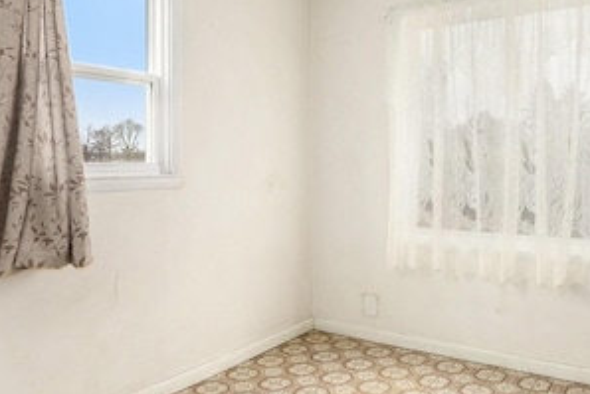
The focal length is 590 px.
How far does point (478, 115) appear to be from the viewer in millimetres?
3113

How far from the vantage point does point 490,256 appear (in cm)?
312

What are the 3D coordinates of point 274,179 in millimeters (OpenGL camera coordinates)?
(-115, 115, -3607)

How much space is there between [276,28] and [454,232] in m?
1.62

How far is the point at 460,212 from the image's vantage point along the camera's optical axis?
10.6 ft

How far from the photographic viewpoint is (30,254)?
87.7 inches

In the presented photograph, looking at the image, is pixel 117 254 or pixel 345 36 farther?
pixel 345 36

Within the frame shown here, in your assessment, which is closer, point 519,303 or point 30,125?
point 30,125

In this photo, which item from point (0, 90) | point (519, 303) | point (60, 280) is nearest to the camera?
point (0, 90)

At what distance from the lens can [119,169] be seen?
2764 mm

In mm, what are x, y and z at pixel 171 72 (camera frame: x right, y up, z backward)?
(-595, 616, -2902)

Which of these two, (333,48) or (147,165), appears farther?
(333,48)

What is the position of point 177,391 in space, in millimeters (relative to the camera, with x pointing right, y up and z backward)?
(-566, -948, -2992)

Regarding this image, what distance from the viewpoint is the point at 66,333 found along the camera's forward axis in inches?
99.8

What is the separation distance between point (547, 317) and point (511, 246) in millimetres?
410

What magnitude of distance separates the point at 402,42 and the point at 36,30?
78.6 inches

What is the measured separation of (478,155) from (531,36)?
0.68m

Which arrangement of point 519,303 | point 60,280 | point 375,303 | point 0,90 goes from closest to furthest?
point 0,90 → point 60,280 → point 519,303 → point 375,303

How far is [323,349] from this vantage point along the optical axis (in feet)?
11.6

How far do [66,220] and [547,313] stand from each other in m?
2.35

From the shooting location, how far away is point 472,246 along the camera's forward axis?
10.5 feet

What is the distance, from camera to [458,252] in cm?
326

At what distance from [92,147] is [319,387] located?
158 cm
